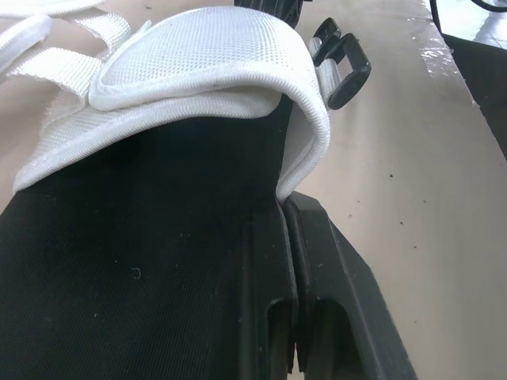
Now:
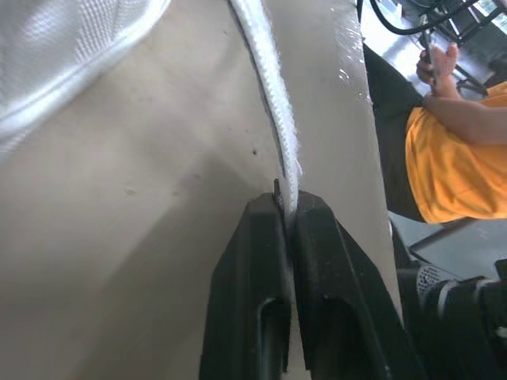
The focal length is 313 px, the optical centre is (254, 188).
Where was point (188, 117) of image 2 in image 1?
[339, 173]
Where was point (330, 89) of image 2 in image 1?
[436, 110]
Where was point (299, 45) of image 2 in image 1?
[396, 84]
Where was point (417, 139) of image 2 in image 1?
out of view
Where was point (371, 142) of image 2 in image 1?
[493, 144]
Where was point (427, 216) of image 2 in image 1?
out of view
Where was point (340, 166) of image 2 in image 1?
[469, 175]
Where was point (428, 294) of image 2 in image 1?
out of view
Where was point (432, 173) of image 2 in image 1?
out of view
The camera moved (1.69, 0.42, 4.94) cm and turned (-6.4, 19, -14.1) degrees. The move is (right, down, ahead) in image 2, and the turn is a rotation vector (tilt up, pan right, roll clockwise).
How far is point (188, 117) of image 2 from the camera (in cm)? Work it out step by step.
Match in image 1: (339, 173)
Lens distortion: small
Without the rotation = (339, 173) rotated by (6.4, -19, 14.1) degrees = (240, 147)
Shift in x = 240 - 188 = 52 px
Pixels from centre = 240 - 254 = -14 px
Depth = (focal length × move right - pixels from centre × move ahead) / shift = (313 × 1.69 - (-14) × 4.94) / 52 = (528.97 - (-69.16)) / 52 = 598.13 / 52 = 11.5 cm
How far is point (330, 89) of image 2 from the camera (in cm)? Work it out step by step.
Match in image 1: (436, 110)
Lens distortion: small
Without the rotation = (436, 110) rotated by (6.4, -19, 14.1) degrees = (335, 115)
Shift in y = 115 - 89 = 26 px
Pixels from centre = 115 - 188 = -73 px
Depth = (focal length × move down - pixels from centre × move ahead) / shift = (313 × 0.42 - (-73) × 4.94) / 26 = (131.46 - (-360.62)) / 26 = 492.08 / 26 = 18.9 cm
